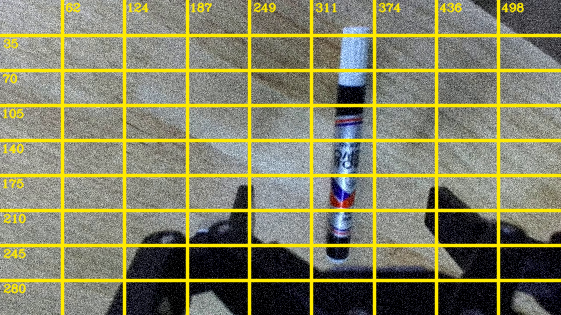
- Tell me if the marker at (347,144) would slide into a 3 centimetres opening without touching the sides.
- yes
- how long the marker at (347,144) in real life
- 14 centimetres
